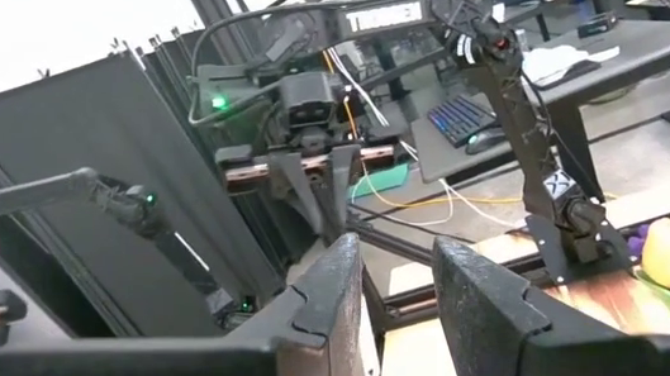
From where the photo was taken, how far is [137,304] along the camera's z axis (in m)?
2.149

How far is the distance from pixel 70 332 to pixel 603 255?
254.9 cm

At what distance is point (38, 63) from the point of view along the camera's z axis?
6.628 ft

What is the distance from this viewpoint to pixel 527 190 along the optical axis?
606mm

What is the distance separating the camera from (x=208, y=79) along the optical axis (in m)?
0.441

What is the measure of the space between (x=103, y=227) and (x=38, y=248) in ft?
1.592

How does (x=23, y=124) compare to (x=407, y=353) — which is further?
(x=23, y=124)

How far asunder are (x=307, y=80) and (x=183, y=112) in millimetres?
2302

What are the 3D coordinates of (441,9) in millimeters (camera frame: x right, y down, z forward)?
(128, -215, 480)

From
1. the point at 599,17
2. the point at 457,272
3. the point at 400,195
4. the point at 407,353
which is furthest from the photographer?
the point at 400,195

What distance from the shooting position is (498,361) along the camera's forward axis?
0.066 m

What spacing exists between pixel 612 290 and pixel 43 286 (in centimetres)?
255.4

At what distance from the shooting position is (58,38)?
210.6 centimetres

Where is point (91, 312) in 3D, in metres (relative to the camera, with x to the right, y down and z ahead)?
(-1.350, 0.690, 2.386)

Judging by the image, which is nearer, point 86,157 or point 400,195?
point 86,157

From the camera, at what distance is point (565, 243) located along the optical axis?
641mm

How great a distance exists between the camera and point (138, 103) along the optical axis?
7.300 ft

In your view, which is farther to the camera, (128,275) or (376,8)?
(128,275)

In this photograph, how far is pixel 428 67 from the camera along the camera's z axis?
3.298 m

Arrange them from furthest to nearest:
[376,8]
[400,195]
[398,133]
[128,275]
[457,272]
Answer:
1. [400,195]
2. [128,275]
3. [376,8]
4. [398,133]
5. [457,272]

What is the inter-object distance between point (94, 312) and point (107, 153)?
0.944 metres

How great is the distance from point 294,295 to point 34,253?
268.8 cm

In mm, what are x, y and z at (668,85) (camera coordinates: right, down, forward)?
(2470, -761, 2834)
